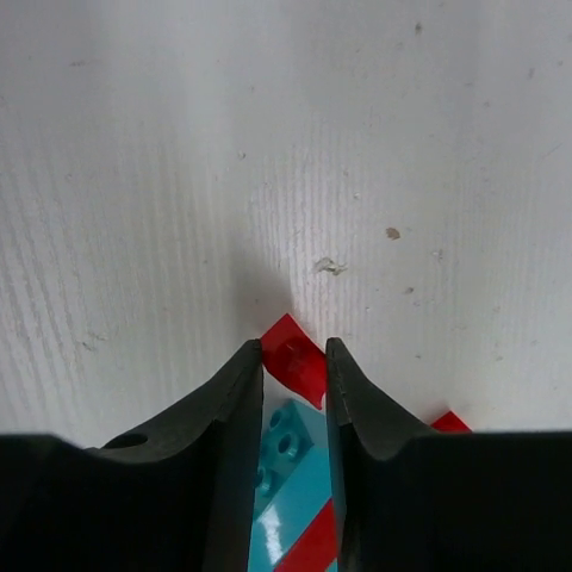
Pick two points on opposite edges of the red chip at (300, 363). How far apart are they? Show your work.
Actual size ≈ 1.6 cm
Edge pixels: (279, 382), (318, 348)
Size in pixels = √((318 − 279)² + (382 − 348)²) = 52 px
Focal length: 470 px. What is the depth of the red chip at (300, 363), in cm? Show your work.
Distance from the camera = focal length × actual size ÷ size in pixels = 470 × 1.6 ÷ 52 = 14.5 cm
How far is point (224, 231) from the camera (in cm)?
16.1
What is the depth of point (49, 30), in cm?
13.2
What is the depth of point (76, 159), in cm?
14.3
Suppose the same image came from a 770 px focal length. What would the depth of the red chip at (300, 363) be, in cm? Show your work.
Distance from the camera = focal length × actual size ÷ size in pixels = 770 × 1.6 ÷ 52 = 23.7 cm
